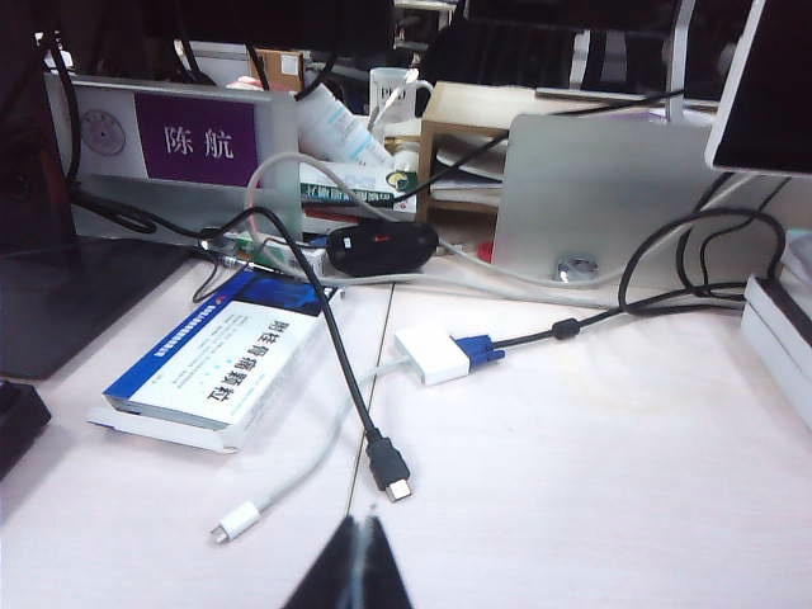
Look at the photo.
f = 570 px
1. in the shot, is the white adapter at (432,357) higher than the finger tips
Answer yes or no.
yes
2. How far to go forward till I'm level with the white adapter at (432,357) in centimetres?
30.0 centimeters
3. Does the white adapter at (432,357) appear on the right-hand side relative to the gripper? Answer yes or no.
yes
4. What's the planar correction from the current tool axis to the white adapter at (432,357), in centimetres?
right: 1.8 centimeters / down: 16.7 centimeters
